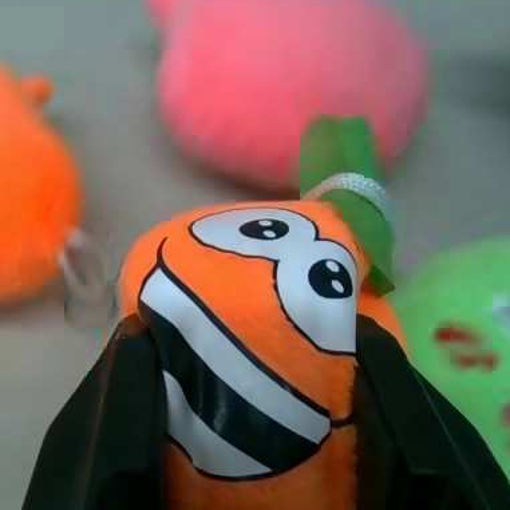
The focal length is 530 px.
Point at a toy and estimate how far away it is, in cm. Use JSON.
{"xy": [265, 54], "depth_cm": 16.7}
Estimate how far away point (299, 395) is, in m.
0.07
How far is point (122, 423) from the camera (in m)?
0.07
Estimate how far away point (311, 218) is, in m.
0.10
